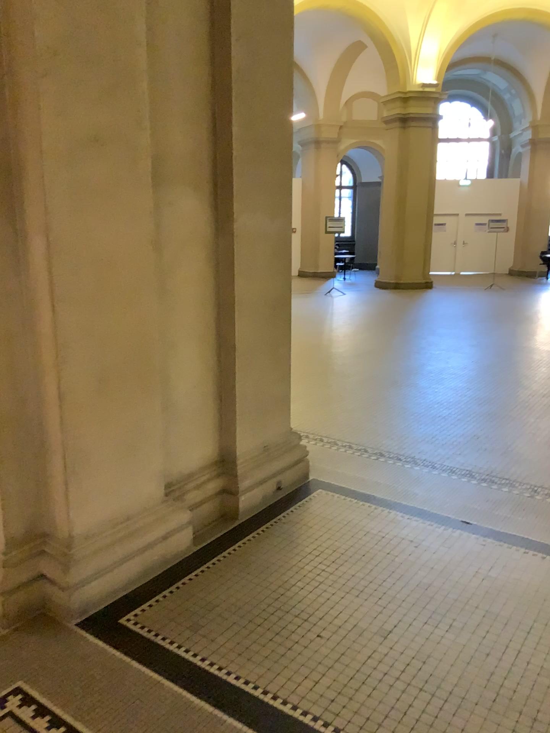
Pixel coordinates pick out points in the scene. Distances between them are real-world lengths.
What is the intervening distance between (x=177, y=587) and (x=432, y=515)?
1.47 metres

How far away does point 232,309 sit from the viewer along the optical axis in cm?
320

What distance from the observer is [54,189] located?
7.38 feet

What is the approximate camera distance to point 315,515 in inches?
133

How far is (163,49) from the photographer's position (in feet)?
8.63

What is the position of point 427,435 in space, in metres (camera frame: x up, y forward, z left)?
(-0.58, 4.61, -1.16)

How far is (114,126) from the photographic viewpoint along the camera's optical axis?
244cm

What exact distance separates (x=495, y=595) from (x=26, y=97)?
8.91 feet

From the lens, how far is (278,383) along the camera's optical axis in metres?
3.68

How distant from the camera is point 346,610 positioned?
8.29 feet

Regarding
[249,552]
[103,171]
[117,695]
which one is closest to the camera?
[117,695]

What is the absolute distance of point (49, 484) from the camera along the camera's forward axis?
2.51m

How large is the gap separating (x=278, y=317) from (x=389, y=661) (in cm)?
194

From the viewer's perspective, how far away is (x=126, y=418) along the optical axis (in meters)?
2.70

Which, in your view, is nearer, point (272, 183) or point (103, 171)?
point (103, 171)

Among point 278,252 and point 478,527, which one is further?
point 278,252

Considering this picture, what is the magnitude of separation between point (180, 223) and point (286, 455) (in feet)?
5.13

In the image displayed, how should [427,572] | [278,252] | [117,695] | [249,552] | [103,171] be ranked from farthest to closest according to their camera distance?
1. [278,252]
2. [249,552]
3. [427,572]
4. [103,171]
5. [117,695]

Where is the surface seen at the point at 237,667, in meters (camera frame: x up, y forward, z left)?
(-1.11, 2.20, 0.13)

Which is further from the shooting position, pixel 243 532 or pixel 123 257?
pixel 243 532

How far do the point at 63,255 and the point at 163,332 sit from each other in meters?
0.67

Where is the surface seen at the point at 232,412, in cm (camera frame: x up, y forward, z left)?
(-29, 332, 23)

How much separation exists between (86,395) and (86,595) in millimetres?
836
